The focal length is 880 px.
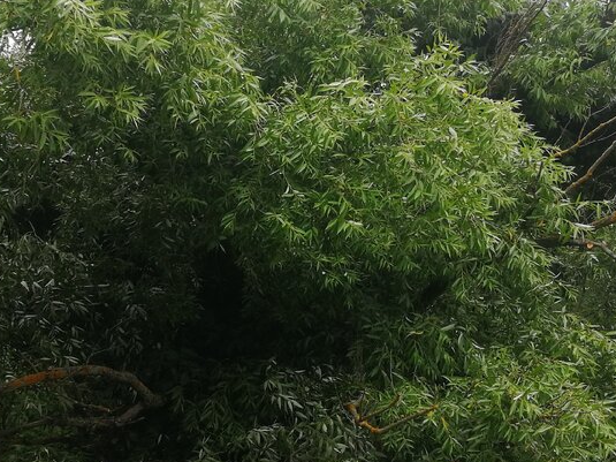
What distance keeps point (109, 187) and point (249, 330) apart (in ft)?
4.62

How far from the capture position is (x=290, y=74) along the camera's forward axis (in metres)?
5.61

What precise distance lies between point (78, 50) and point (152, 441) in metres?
3.04

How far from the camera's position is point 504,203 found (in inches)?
188

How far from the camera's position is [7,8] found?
164 inches

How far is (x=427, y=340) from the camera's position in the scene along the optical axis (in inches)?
199

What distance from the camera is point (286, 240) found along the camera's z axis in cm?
450

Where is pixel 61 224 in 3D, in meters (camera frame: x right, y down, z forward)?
(-1.66, -0.05, 5.91)

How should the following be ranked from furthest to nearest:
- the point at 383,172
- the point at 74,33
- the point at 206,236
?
1. the point at 206,236
2. the point at 383,172
3. the point at 74,33

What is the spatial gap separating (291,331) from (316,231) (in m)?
1.36

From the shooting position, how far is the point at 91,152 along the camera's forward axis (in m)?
5.14

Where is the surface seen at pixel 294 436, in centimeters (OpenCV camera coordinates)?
(-8, 120, 518)

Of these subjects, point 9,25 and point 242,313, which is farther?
point 242,313

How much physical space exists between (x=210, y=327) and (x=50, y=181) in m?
1.54

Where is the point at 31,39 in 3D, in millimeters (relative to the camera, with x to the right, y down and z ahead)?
(-1347, -932, 4269)

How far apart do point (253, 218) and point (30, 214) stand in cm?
226

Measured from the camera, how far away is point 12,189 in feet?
17.3

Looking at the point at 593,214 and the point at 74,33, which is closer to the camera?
the point at 74,33

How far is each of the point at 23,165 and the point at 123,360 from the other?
157 centimetres

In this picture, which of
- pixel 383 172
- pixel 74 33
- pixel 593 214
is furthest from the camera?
pixel 593 214

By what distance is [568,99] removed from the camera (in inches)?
302

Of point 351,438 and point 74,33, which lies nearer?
point 74,33

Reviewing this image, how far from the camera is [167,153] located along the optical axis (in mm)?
4897
